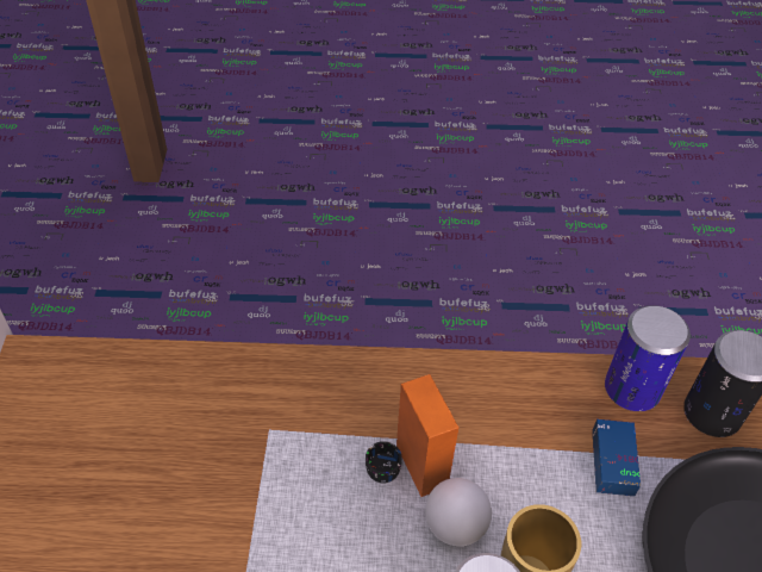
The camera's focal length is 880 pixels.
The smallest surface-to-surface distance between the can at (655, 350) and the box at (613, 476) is 1.2 inches.
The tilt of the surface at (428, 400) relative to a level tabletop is 0 deg.
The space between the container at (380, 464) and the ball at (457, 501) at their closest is 1.9 inches.
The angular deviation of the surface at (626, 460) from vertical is 90 deg.
